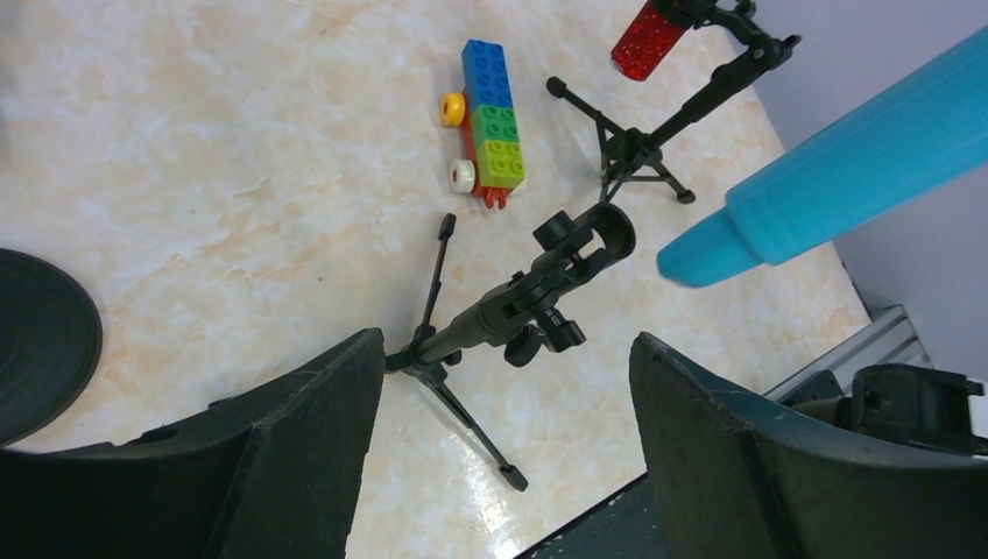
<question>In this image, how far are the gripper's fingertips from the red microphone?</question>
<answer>around 341 mm</answer>
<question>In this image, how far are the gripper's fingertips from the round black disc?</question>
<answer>around 274 mm</answer>
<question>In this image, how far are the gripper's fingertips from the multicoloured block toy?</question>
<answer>around 307 mm</answer>
